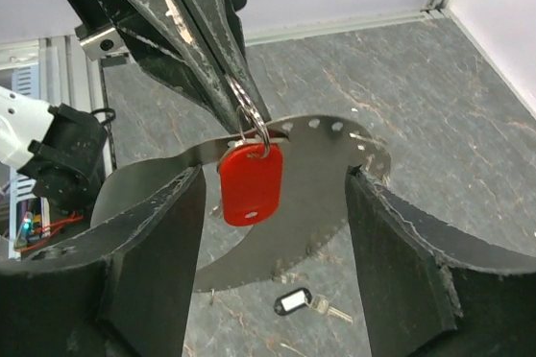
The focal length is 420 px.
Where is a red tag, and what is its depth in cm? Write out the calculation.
Pixel: (249, 172)
Edges: (221, 184), (280, 184)
Size in pixels = 280 - 221 = 59 px
True size ≈ 2.0 cm
Depth = focal length * true size / size in pixels = 420 * 2.0 / 59 = 14.2 cm
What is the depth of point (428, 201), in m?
0.609
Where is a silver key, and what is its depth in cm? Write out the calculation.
Pixel: (319, 304)
Edges: (313, 299), (349, 323)
Size in pixels = sqrt((349 - 313)^2 + (323 - 299)^2) = 43 px
True size ≈ 5.0 cm
Depth = focal length * true size / size in pixels = 420 * 5.0 / 43 = 48.8 cm
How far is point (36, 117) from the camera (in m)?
0.420
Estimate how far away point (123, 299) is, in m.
0.072
